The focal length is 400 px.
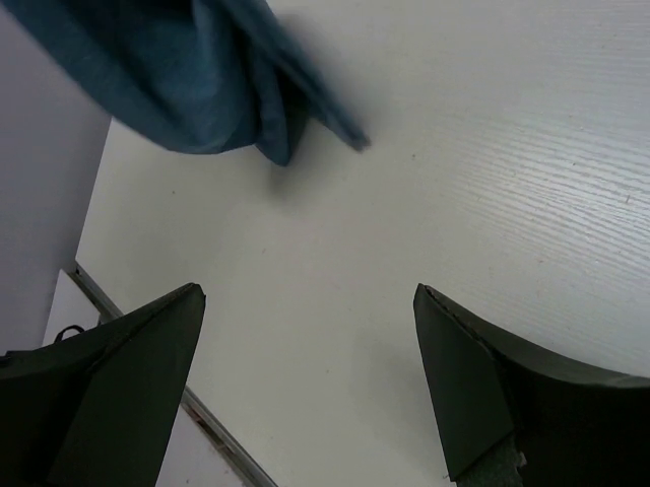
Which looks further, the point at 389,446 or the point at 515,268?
the point at 389,446

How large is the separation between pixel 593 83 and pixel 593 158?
0.163 feet

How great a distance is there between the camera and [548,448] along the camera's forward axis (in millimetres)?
63

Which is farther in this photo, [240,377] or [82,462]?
[240,377]

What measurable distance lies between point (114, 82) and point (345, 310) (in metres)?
0.247

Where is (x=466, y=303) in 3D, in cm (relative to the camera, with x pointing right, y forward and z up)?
(10.5, 29.4, -4.0)

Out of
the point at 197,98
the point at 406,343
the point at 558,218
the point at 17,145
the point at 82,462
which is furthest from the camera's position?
the point at 17,145

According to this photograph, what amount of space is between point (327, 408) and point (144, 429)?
28.3 cm

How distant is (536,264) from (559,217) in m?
0.034

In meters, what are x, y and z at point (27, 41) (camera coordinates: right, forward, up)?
(-0.458, 0.607, 0.322)

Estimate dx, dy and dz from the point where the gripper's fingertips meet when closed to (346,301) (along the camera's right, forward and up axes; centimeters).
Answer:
(2.6, 20.9, -3.0)

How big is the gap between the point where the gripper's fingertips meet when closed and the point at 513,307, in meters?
0.186

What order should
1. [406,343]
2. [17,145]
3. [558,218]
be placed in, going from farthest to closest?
1. [17,145]
2. [406,343]
3. [558,218]

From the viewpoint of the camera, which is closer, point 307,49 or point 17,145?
point 307,49

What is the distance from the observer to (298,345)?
390 mm

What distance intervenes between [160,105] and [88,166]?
550 mm

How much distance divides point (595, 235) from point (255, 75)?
10.88 inches

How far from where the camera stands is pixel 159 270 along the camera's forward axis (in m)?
0.553

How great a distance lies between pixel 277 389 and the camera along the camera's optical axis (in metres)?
0.401

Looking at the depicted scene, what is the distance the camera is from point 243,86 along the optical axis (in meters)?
0.315

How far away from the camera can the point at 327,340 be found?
0.369 meters

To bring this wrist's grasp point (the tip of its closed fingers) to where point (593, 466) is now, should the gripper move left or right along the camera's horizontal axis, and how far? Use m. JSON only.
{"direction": "right", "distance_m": 0.045}

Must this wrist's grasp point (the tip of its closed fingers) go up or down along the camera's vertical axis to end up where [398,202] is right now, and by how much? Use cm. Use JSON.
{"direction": "up", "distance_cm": 5.6}

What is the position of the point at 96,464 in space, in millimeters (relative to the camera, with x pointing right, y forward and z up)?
(-48, 82, -45)

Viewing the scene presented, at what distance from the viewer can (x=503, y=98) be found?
0.288 metres

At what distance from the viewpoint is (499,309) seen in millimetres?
279

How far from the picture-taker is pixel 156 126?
0.926 ft
